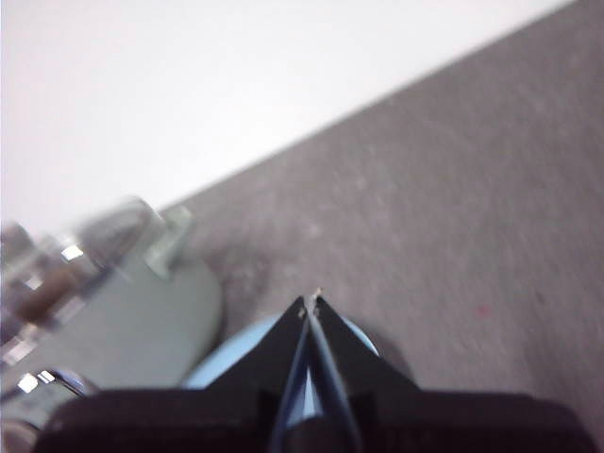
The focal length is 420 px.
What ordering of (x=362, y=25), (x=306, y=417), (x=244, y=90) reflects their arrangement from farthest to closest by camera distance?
(x=244, y=90)
(x=362, y=25)
(x=306, y=417)

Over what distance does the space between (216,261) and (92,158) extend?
45.3 cm

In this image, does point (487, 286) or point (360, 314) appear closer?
point (487, 286)

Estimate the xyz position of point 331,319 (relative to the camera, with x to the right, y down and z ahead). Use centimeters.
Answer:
(0.6, 2.5, 11.1)

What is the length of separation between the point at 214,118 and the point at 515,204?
58.3 cm

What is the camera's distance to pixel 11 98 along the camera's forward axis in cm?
78.8

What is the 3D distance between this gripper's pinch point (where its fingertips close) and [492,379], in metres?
0.175

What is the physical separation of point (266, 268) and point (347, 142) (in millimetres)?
274

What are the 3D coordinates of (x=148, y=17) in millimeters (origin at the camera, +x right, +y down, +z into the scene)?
(-262, -339, 696)

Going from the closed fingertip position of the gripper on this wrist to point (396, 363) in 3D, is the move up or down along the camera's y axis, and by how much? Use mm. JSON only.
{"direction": "down", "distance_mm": 71}

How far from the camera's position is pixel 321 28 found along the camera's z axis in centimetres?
68.6

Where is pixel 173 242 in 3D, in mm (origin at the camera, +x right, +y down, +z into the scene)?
(-116, 14, 362)

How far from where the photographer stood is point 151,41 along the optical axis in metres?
0.718

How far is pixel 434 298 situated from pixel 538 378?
0.097m

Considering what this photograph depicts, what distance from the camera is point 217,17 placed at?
2.257 feet

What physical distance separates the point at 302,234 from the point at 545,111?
29.5 cm

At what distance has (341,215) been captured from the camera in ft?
1.651

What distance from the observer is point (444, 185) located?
17.32 inches

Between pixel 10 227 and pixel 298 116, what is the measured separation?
1.684 ft

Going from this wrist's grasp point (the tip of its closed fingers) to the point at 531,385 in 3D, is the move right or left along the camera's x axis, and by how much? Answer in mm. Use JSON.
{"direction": "right", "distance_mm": 124}

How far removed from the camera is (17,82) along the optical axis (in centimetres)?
77.1

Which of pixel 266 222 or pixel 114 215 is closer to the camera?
pixel 114 215

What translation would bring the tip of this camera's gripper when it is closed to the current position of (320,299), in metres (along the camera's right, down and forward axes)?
(0.004, -0.002, 0.002)

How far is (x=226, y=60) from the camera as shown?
0.727 m

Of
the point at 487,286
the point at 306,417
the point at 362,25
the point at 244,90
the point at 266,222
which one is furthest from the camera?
the point at 244,90

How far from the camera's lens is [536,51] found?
576 mm

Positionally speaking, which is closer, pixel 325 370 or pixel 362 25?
pixel 325 370
